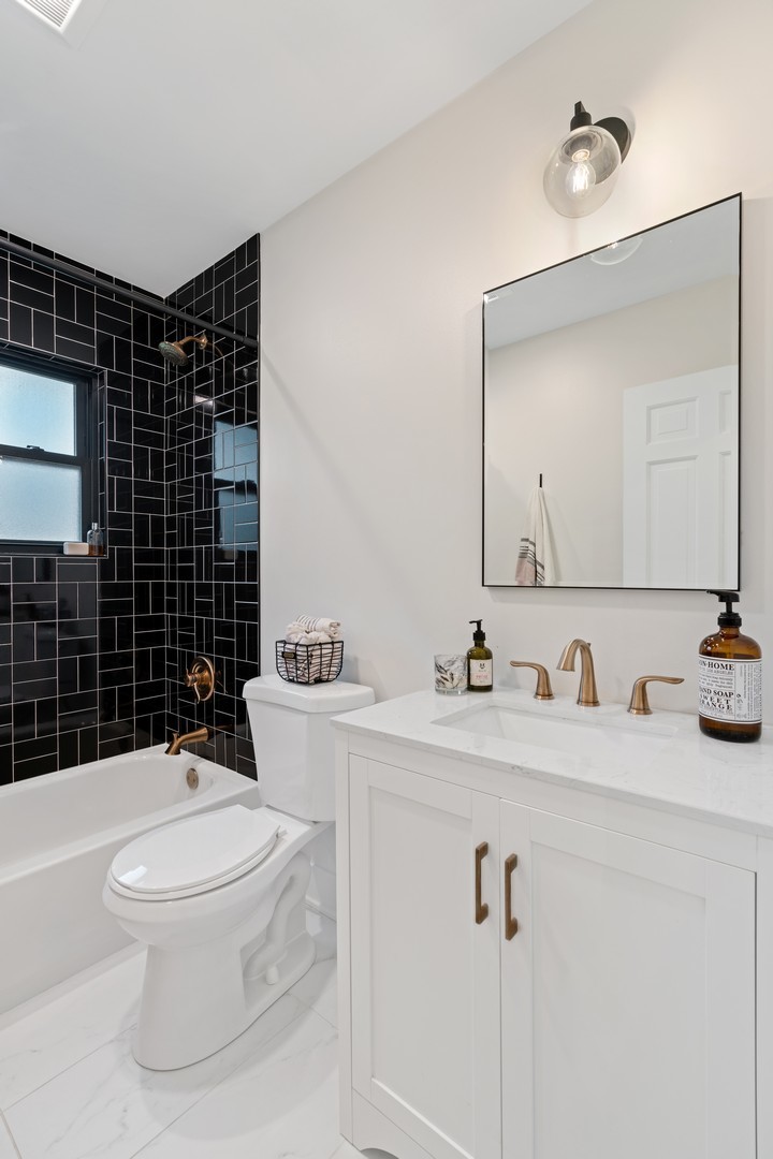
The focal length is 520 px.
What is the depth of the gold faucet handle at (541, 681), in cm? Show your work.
Endpoints: (510, 661), (553, 699)
Actual size ≈ 13.8 cm
Apparent size = √((553 - 510)² + (699 - 661)²) = 57 px
Distance = focal length × actual size / apparent size = 520 × 13.8 / 57 = 125.9 cm
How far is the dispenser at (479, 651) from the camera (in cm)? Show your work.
Endpoints: (480, 620), (479, 692)
Actual size ≈ 18.2 cm
Apparent size = √((480 - 479)² + (692 - 620)²) = 72 px
Distance = focal length × actual size / apparent size = 520 × 18.2 / 72 = 131.4 cm
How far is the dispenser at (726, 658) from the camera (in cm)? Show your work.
Endpoints: (730, 593), (730, 741)
Actual size ≈ 26.4 cm
Apparent size = 741 - 593 = 148 px
Distance = focal length × actual size / apparent size = 520 × 26.4 / 148 = 92.8 cm
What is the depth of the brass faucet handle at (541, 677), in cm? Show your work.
Endpoints: (520, 660), (550, 700)
Actual size ≈ 11.9 cm
Apparent size = √((550 - 520)² + (700 - 660)²) = 50 px
Distance = focal length × actual size / apparent size = 520 × 11.9 / 50 = 123.8 cm
